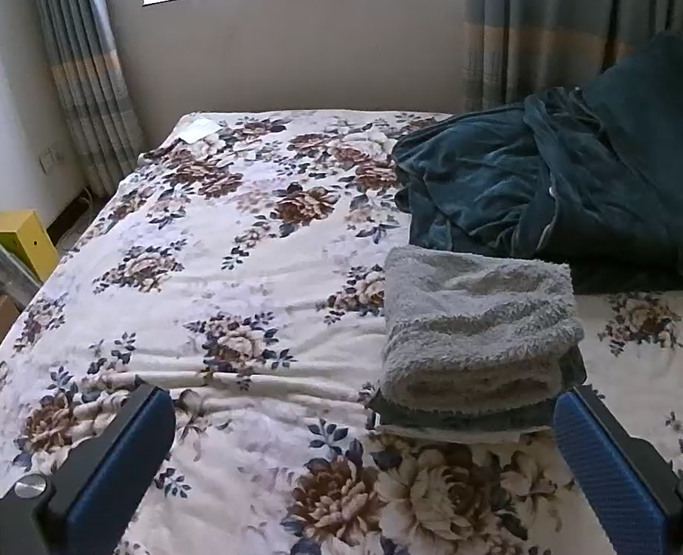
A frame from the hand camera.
Which sits further from the lens, the point at (206, 225) or the point at (465, 96)?
The point at (465, 96)
What's the z-distance of the point at (96, 419) from the camera? A rough figure will do.
75cm
How far back from the lens is the point at (603, 202)? A rough figure will do.
87cm
